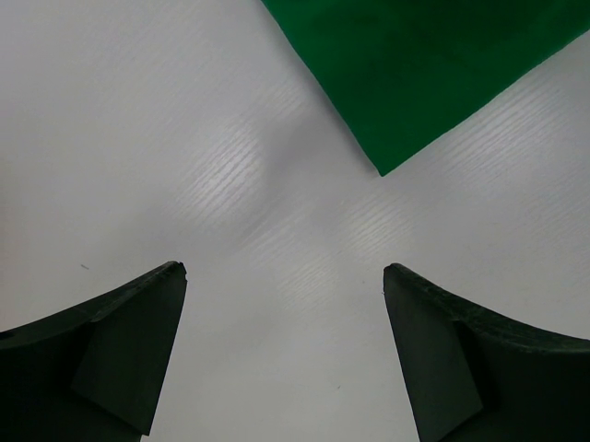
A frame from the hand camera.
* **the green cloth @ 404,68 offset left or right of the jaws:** right by 6.9 centimeters
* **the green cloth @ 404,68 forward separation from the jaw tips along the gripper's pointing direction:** 12.2 centimeters
